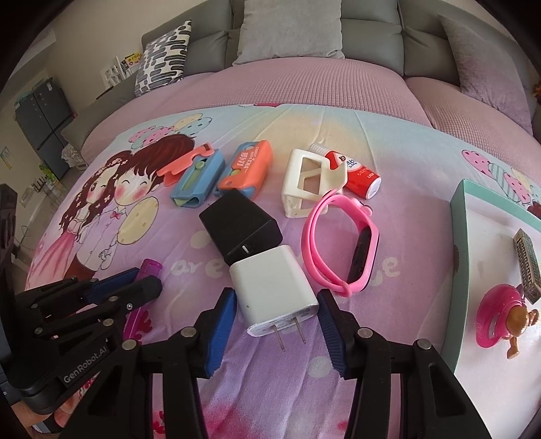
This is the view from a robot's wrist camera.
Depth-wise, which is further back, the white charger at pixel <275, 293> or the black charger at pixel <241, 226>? the black charger
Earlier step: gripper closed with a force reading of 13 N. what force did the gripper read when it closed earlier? It read 13 N when it closed.
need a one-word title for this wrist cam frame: Gripping
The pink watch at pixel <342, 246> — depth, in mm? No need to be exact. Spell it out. one hundred forty-two millimetres
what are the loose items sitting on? They're on a tabletop covered in a pastel cartoon print.
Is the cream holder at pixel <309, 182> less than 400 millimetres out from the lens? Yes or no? yes
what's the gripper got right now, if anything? It has a white plug-in charger with two metal prongs between its black fingers.
